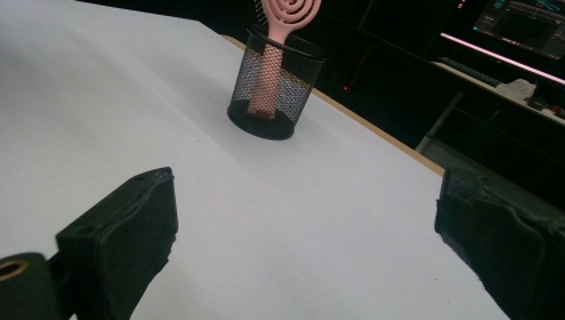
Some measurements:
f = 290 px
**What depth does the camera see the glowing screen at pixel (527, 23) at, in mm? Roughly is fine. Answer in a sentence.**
The distance from the camera to the glowing screen at pixel (527, 23) comes out to 1262 mm.

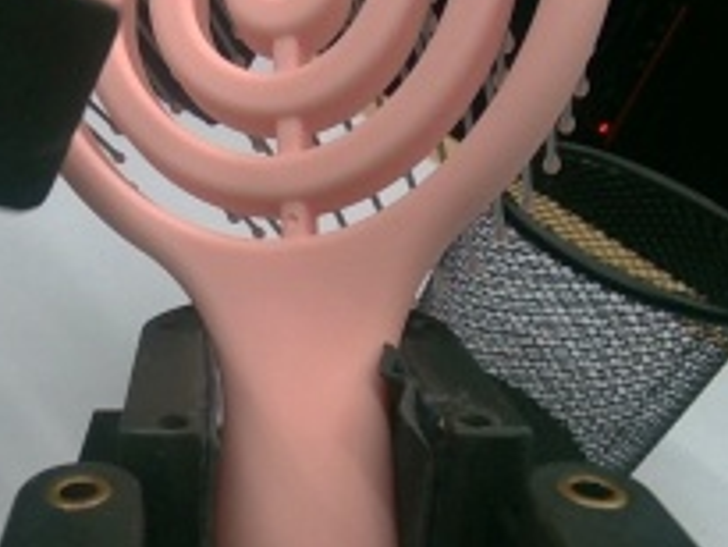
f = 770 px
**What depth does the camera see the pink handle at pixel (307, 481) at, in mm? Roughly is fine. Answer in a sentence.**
The distance from the camera to the pink handle at pixel (307, 481) comes out to 70 mm.

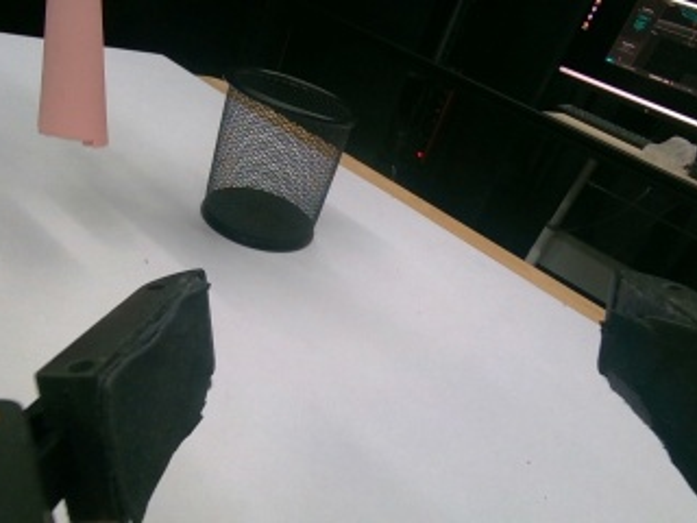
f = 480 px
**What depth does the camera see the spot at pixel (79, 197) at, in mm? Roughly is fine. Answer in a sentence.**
The distance from the camera to the spot at pixel (79, 197) comes out to 303 mm.

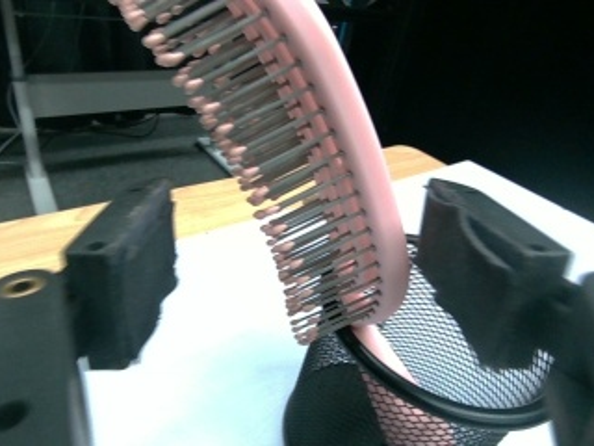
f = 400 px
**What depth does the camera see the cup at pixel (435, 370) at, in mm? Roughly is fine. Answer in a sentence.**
The distance from the camera to the cup at pixel (435, 370) comes out to 199 mm.

